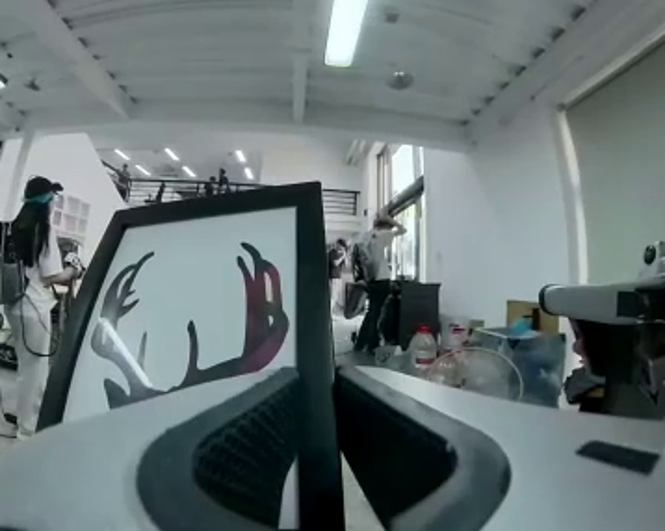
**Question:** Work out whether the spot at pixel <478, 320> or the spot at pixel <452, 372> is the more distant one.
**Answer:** the spot at pixel <478, 320>

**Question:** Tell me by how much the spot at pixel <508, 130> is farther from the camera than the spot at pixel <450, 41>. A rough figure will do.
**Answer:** about 0.7 metres

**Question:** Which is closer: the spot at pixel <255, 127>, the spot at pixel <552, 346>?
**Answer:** the spot at pixel <552, 346>

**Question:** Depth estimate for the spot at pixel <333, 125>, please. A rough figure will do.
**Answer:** about 2.7 metres

